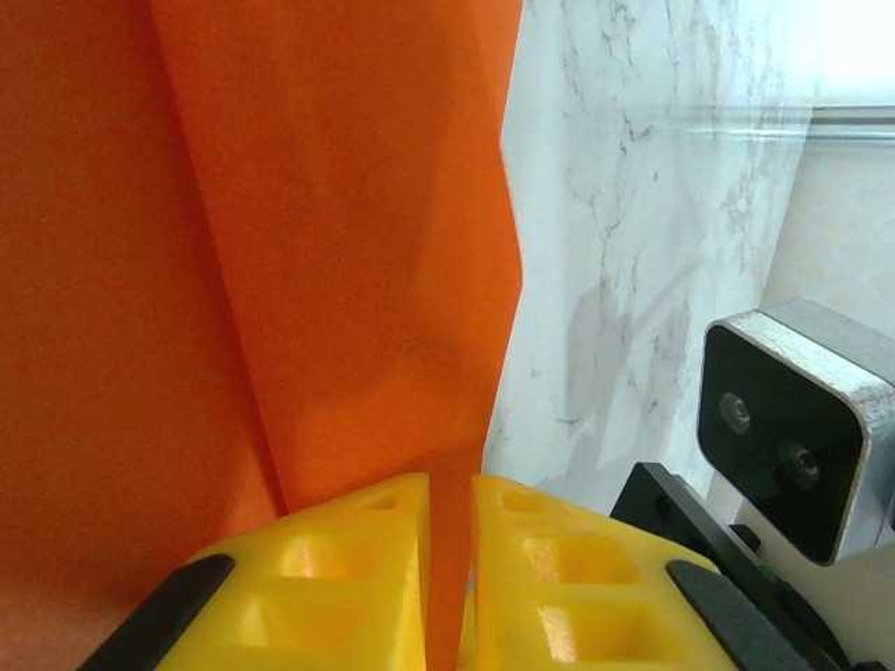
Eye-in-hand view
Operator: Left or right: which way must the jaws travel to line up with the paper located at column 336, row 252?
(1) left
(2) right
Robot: 1
